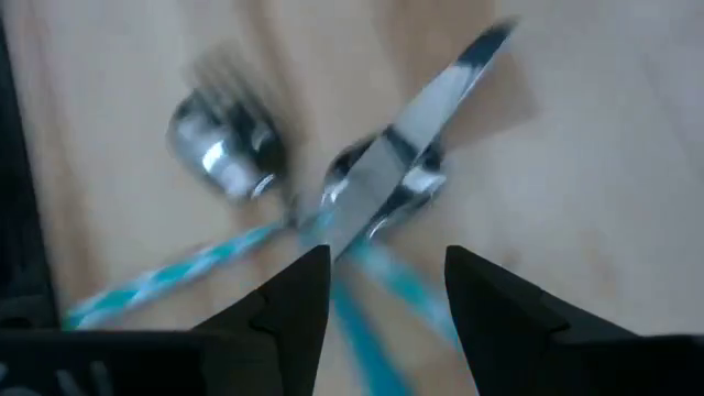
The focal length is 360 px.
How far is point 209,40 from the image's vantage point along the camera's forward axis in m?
0.17

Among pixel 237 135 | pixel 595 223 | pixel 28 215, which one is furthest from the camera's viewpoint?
pixel 28 215

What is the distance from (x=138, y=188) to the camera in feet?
0.57

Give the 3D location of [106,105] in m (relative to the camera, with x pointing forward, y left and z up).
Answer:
(0.184, 0.131, 0.048)

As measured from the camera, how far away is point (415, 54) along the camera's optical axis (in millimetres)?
153

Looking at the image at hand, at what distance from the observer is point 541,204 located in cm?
13.5

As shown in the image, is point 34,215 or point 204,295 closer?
point 204,295

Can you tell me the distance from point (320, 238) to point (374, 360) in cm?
5.2

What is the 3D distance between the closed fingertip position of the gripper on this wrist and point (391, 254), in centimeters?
3.5

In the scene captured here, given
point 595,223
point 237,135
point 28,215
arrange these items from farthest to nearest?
point 28,215
point 237,135
point 595,223

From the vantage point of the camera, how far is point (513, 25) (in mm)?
145

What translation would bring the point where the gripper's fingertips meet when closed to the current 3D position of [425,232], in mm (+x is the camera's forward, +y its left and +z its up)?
(34, -16, 5)

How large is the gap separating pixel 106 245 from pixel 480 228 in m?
0.17

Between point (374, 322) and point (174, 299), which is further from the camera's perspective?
point (174, 299)

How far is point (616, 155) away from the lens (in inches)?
5.20

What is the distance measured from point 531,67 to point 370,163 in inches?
3.00

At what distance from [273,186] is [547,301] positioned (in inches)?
4.61

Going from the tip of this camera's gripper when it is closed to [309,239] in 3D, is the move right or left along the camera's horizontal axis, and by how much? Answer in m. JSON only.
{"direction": "left", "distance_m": 0.031}

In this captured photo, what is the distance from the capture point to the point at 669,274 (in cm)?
12.4

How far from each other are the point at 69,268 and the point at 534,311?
0.678 feet

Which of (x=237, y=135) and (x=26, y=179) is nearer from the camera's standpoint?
(x=237, y=135)

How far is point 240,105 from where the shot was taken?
161 millimetres

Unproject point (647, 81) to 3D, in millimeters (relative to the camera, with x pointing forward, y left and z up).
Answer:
(133, -108, 44)

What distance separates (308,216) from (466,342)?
84mm

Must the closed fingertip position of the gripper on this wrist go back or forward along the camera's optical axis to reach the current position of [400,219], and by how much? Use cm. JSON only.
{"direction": "forward", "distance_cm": 3.0}

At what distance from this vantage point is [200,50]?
0.18 m

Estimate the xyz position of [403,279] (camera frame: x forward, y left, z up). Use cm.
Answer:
(13.8, -1.7, -3.2)
